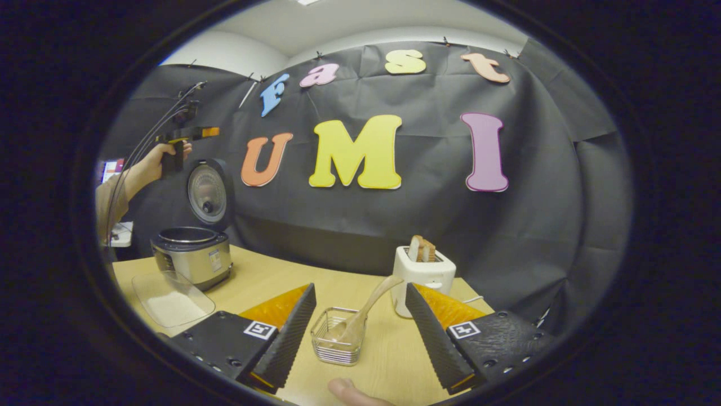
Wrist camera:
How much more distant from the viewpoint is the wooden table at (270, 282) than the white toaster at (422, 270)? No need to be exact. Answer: 0.18 metres
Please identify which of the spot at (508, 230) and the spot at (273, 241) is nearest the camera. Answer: the spot at (508, 230)
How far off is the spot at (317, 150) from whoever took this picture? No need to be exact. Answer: 0.67 metres
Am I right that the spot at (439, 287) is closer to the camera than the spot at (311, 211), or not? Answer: yes
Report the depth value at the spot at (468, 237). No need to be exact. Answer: 0.52 metres
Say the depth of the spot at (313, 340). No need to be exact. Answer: 0.20 metres
